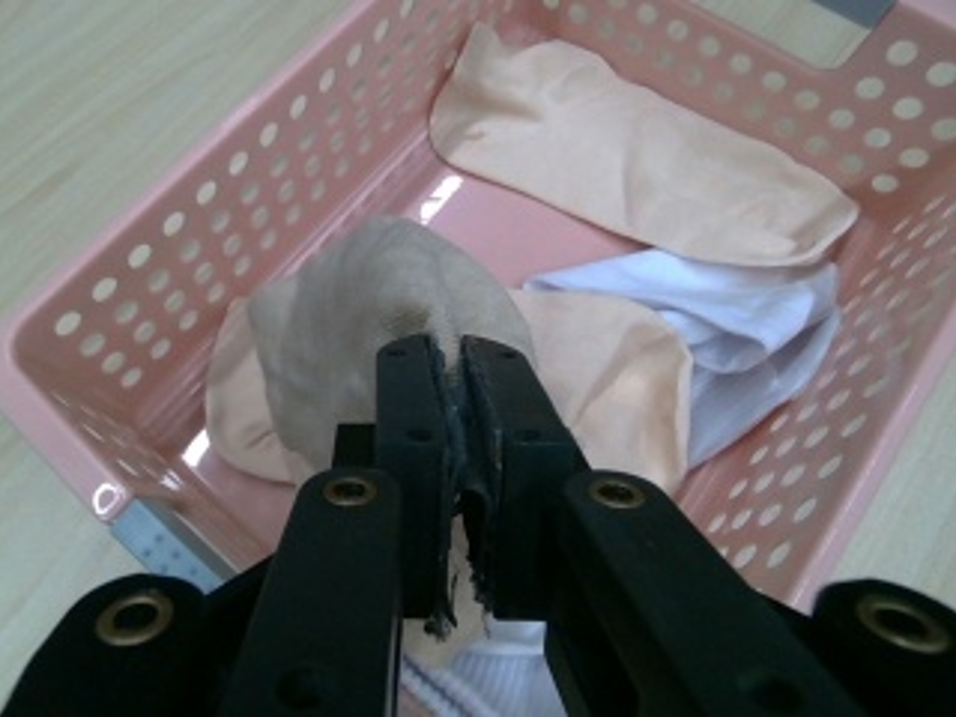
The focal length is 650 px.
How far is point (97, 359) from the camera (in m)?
0.217
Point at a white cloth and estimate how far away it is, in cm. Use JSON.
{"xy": [754, 318], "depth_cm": 22.4}
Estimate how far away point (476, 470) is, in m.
0.089
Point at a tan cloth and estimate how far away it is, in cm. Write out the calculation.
Pixel: (566, 132)
Opposite edges: (448, 79), (835, 238)
Size in the image = √((835 − 448)² + (238 − 79)²) = 418 px
Physical size ≈ 17.2 cm
Depth = focal length × physical size ÷ size in the image = 650 × 17.2 ÷ 418 = 26.7 cm
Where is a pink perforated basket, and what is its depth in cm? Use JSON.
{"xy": [903, 120], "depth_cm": 24.4}
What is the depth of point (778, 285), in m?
0.253
